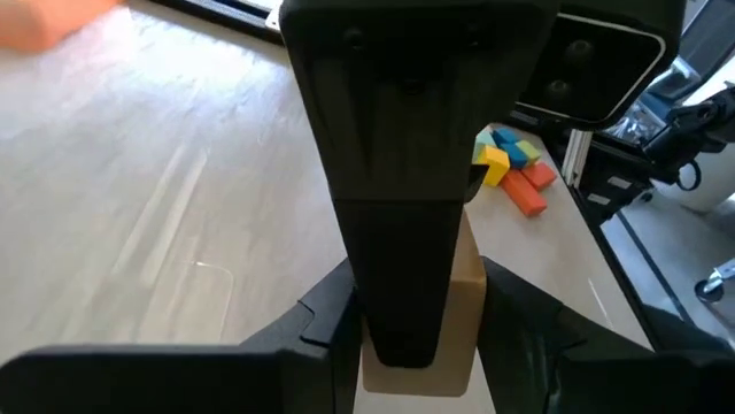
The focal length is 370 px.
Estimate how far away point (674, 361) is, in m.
0.037
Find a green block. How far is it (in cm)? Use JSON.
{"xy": [524, 145], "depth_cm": 47.7}
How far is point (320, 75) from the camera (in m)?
0.051
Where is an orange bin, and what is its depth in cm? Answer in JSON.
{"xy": [37, 21], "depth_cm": 30.6}
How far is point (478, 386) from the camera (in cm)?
25.9
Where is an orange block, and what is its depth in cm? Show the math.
Position in the image: (517, 185)
Edges: (506, 174), (539, 211)
Span in the image = √((539 - 506)² + (211 - 174)²) = 50 px
Physical span ≈ 5.6 cm
Distance = focal length × physical span / span in the image = 370 × 5.6 / 50 = 41.4 cm
